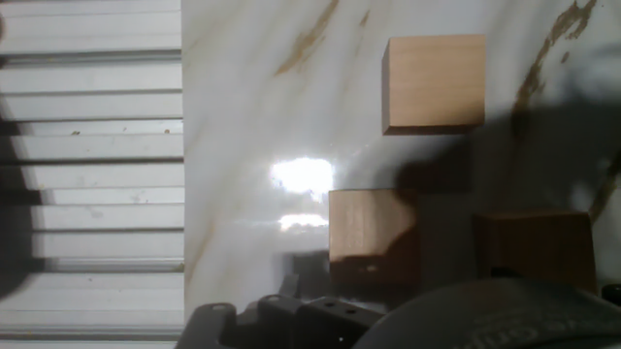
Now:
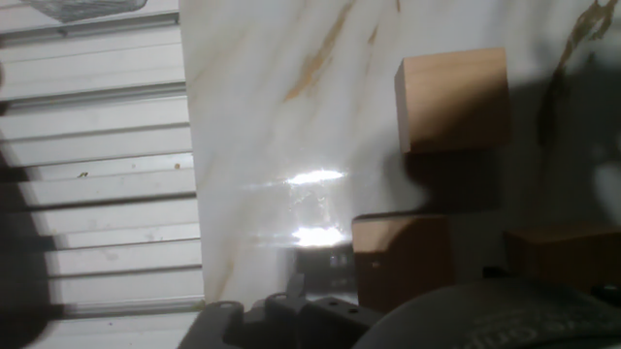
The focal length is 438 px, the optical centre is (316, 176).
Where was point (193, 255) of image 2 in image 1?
[176, 218]
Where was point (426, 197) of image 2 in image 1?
[403, 176]
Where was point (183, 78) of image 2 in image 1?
[180, 45]
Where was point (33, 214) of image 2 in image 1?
[23, 168]
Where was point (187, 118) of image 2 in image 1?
[180, 85]
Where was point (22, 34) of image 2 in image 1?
out of view
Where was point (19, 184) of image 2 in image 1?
[12, 138]
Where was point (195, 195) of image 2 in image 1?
[182, 160]
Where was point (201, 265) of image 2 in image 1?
[183, 228]
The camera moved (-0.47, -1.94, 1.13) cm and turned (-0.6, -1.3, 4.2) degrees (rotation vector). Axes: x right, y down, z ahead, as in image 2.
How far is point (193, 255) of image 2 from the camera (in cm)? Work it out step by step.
Same point in image 1: (176, 218)
Lens distortion: small
Without the rotation = (176, 218) rotated by (0.6, 1.3, -4.2) degrees = (190, 223)
Shift in y = 223 − 255 = -32 px
Pixels from centre = 223 − 176 = 47 px
Depth = (focal length × move down − pixels from centre × move ahead) ÷ shift = (438 × (-1.94) − 47 × 1.13) ÷ (-32) = (-849.72 − 53.11) ÷ (-32) = -902.83 ÷ (-32) = 28.2 cm
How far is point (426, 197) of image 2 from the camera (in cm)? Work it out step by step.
Same point in image 1: (403, 176)
Lens distortion: small
Without the rotation = (403, 176) rotated by (0.6, 1.3, -4.2) degrees = (413, 165)
Shift in y = 165 − 197 = -32 px
Pixels from centre = 165 − 176 = -11 px
Depth = (focal length × move down − pixels from centre × move ahead) ÷ shift = (438 × (-1.94) − (-11) × 1.13) ÷ (-32) = (-849.72 − (-12.43)) ÷ (-32) = -837.29 ÷ (-32) = 26.2 cm
